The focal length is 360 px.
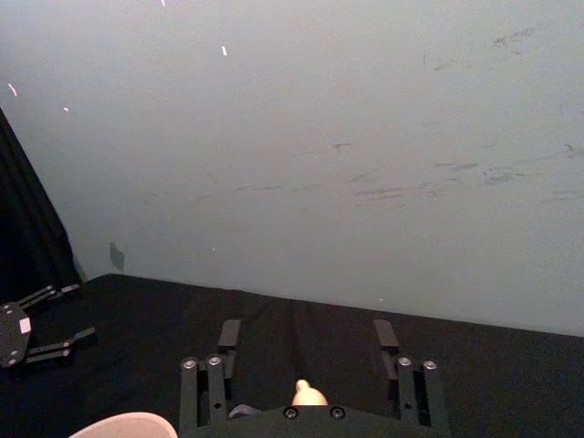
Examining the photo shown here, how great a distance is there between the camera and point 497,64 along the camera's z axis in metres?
0.305

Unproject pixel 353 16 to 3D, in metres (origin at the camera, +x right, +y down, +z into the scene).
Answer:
(0.063, -0.200, 0.352)

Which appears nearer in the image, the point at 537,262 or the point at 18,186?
the point at 537,262

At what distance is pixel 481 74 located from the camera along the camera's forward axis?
314 mm

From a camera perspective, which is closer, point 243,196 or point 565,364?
point 565,364

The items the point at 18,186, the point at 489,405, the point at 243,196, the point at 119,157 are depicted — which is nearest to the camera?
the point at 489,405

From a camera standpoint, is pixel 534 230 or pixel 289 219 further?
pixel 289 219

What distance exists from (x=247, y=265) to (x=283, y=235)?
0.101 m

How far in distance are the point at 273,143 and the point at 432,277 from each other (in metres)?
0.254

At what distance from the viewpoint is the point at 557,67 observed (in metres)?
0.285

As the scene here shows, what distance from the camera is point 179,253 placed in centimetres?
67.5

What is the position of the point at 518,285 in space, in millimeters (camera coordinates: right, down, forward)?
(235, 68, 367)

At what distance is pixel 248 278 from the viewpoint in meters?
0.594

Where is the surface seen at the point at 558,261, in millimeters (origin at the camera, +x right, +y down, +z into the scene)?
(256, 40, 339)

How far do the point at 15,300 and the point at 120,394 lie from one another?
25.58 inches

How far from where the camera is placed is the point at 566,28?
0.274 m

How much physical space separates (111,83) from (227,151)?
0.830ft

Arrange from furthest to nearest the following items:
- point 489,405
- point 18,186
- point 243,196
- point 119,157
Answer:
point 18,186, point 119,157, point 243,196, point 489,405

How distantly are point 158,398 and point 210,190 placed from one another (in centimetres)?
29.5

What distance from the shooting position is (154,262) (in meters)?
0.736

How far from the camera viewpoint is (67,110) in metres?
0.688

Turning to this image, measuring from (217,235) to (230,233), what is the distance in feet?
0.102

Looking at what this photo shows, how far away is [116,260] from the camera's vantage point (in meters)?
0.823
